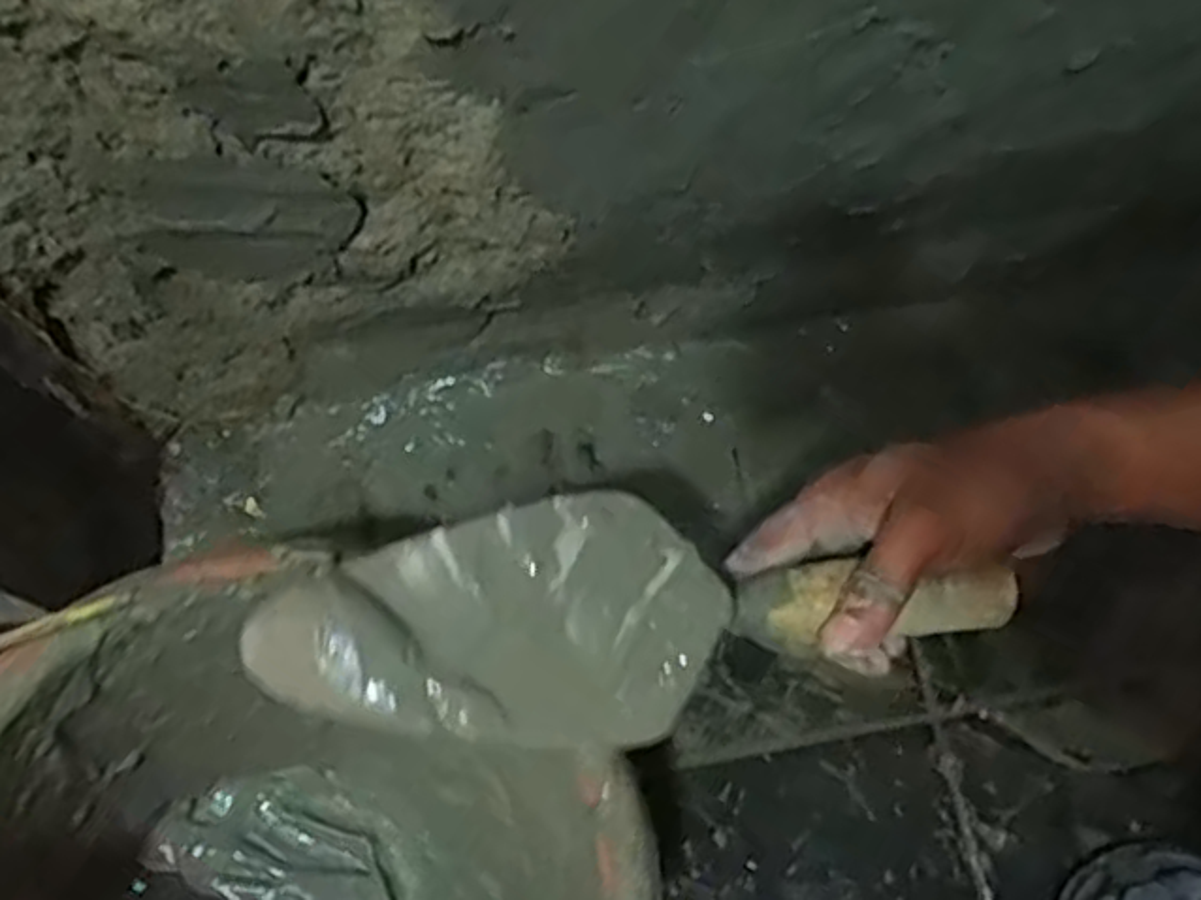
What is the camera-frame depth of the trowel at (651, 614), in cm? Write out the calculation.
Edges: (247, 619), (1011, 619)
Physical size across the view ≈ 28.8 cm
Apparent size = 1011 − 247 = 764 px
Focal length ≈ 1100 px
Depth = focal length × physical size / apparent size = 1100 × 28.8 / 764 = 41.5 cm
